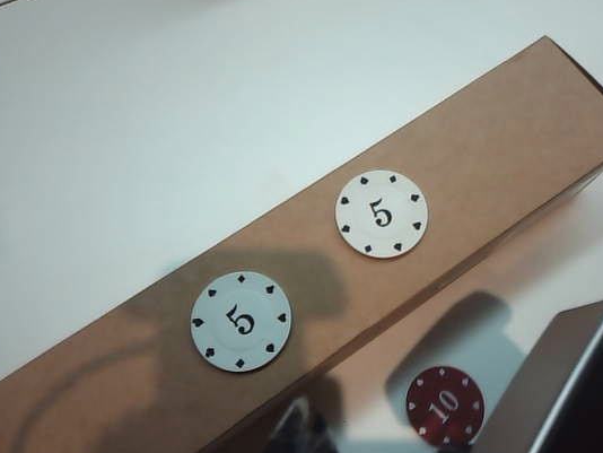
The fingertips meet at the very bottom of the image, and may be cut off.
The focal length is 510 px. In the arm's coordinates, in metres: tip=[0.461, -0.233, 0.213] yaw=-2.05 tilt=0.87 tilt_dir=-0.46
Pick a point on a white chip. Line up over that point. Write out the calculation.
White chip: pixel (242, 318)
Spot straight below the gripper: (339, 430)
Error right in the image ≈ -0.036 m
Error up in the image ≈ 0.040 m
Image right, in the arm's axes = (cos(yaw), sin(yaw)) = (cos(-2.05), sin(-2.05)) = (-0.461, -0.887)
Image up, in the arm's axes = (-sin(yaw), cos(yaw)) = (0.887, -0.461)
Move = error right * image right + error up * image up = -0.036 * (-0.461, -0.887) + 0.040 * (0.887, -0.461) = (0.052, 0.013) m
Goal = tip + move = (0.461, -0.233) + (0.052, 0.013) = (0.513, -0.220) m
Length of the move = sqrt(0.052^2 + 0.013^2) = 0.054 m
Lined up already (within 0.02 m)? 0.054 >= 0.02, so no
